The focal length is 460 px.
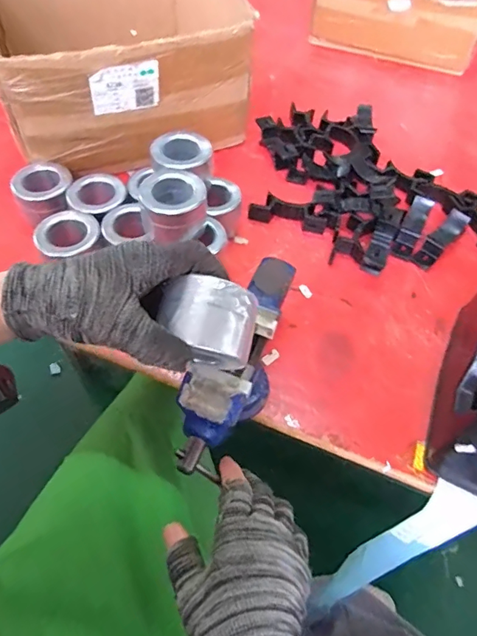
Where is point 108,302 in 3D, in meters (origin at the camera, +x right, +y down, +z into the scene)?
(-0.080, -0.010, 0.285)

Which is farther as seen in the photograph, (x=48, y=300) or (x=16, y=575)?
(x=16, y=575)

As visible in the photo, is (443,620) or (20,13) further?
(443,620)

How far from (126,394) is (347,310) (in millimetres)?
326

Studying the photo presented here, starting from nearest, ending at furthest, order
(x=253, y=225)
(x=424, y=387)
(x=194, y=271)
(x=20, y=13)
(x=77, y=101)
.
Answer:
1. (x=194, y=271)
2. (x=424, y=387)
3. (x=77, y=101)
4. (x=253, y=225)
5. (x=20, y=13)

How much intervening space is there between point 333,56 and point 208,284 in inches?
29.99

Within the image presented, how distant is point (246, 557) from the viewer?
314mm

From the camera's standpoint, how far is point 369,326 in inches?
20.06

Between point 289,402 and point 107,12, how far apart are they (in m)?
0.704

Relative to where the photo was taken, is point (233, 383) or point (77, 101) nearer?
point (233, 383)

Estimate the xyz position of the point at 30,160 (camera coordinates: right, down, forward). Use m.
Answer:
(-0.264, -0.201, 0.572)

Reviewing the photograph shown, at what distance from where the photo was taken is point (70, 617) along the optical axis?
1.499 feet

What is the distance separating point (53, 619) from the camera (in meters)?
0.459

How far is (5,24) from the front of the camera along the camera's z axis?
2.191 ft

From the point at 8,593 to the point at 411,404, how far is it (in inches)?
17.39

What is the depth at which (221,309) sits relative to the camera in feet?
1.026

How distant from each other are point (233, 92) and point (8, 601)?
63.9cm

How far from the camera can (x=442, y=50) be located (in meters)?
0.797

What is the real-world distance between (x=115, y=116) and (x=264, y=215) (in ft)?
0.737

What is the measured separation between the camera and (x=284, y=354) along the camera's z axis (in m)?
0.489

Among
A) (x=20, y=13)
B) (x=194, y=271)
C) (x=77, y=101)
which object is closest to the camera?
(x=194, y=271)

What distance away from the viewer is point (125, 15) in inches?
29.20

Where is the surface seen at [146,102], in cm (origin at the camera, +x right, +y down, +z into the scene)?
(-11.5, -27.1, 55.6)
